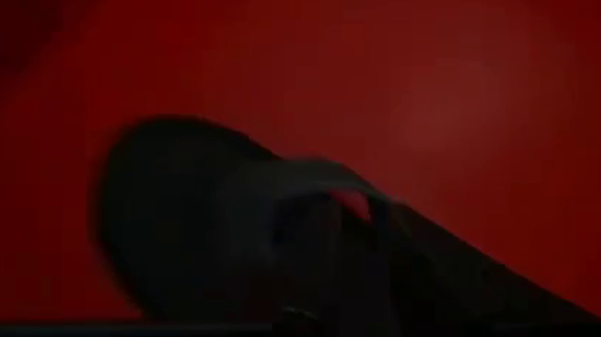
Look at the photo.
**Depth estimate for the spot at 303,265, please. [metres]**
0.074

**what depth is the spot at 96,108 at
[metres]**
0.272

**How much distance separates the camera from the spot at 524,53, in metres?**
0.278

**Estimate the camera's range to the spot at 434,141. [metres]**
0.271

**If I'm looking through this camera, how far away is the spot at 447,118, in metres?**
0.273

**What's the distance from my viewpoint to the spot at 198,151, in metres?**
0.240

